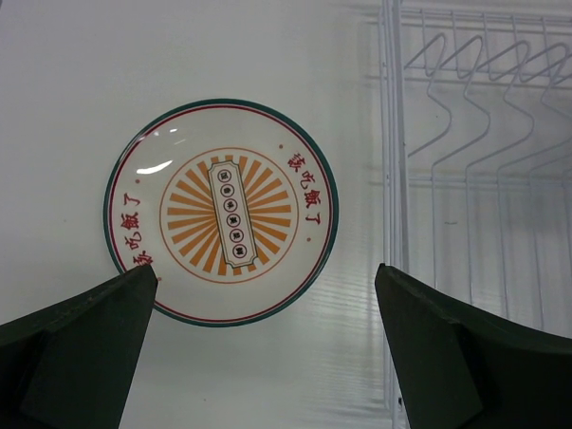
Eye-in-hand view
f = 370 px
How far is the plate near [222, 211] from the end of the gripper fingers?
0.19 m
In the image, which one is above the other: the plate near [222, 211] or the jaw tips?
the plate near [222, 211]
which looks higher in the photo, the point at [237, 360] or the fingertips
the fingertips
